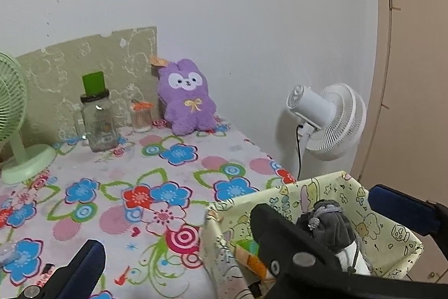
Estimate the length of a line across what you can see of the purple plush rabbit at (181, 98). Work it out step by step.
True span ≈ 11.6 cm
Endpoints: (165, 103), (208, 91)
Span in pixels = sqrt((208 - 165)^2 + (103 - 91)^2) = 45 px
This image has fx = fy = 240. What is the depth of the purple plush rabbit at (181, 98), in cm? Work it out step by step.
Depth = focal length * true span / span in pixels = 240 * 11.6 / 45 = 61.9 cm
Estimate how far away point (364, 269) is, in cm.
20.7
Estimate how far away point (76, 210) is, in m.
0.37
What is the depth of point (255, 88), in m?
0.76
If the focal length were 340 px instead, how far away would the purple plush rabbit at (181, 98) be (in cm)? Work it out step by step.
Depth = focal length * true span / span in pixels = 340 * 11.6 / 45 = 87.6 cm
